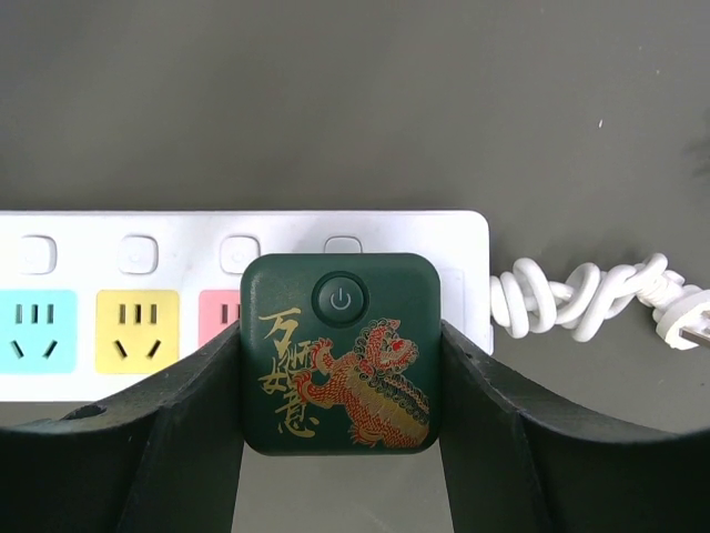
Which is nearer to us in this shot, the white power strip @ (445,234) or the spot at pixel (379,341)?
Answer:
The spot at pixel (379,341)
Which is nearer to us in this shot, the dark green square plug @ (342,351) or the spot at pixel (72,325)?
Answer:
The dark green square plug @ (342,351)
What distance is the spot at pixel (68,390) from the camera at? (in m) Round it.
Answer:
0.17 meters
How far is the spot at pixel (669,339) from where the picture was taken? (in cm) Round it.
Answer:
19 centimeters
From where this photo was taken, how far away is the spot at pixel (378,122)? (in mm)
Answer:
202 millimeters
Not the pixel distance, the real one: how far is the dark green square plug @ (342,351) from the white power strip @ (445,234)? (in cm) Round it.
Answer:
8 centimeters
